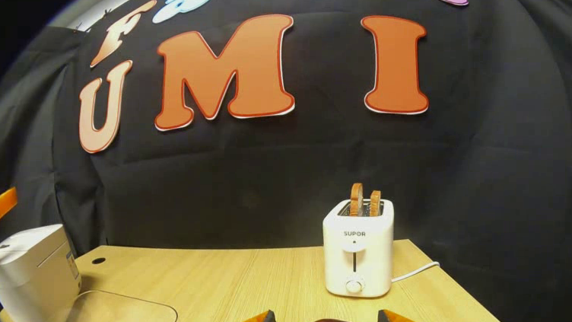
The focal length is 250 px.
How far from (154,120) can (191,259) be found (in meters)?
0.459

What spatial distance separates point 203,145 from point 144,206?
30.7cm

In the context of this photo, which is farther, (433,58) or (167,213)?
(167,213)

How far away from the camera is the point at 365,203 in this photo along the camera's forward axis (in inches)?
19.52

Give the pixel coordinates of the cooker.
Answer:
(34, 275)

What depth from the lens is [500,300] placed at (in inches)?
13.75

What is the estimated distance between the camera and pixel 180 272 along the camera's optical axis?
545 millimetres

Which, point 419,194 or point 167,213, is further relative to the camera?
point 167,213

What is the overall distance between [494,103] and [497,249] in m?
0.426

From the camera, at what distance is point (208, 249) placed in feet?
2.179

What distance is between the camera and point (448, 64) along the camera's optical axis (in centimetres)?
49.7

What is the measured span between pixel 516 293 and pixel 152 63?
1.228 meters

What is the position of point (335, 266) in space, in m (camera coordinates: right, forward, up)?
(0.086, 0.397, -0.213)

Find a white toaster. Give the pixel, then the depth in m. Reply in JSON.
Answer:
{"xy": [358, 247], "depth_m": 0.363}

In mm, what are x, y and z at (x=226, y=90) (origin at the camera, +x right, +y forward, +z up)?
(-150, 576, 200)

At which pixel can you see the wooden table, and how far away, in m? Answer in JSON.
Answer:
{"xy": [230, 282], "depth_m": 0.491}

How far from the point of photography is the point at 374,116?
54.4cm

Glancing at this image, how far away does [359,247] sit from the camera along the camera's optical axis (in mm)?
364

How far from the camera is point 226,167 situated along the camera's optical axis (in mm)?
612
